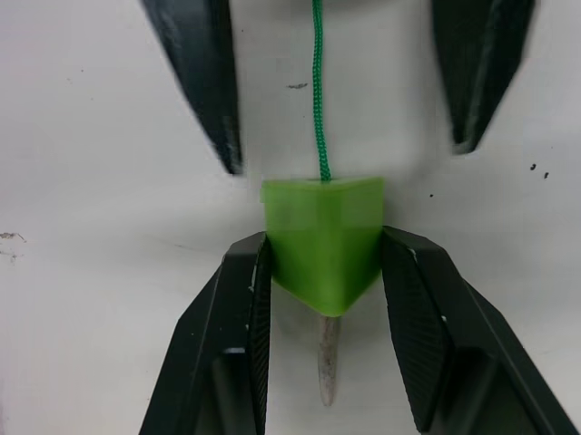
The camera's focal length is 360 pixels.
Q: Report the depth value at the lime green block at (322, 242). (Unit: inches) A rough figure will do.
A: around 3 in
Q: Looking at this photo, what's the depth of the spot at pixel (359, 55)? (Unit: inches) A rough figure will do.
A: around 4 in
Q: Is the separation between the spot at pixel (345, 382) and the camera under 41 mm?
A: no
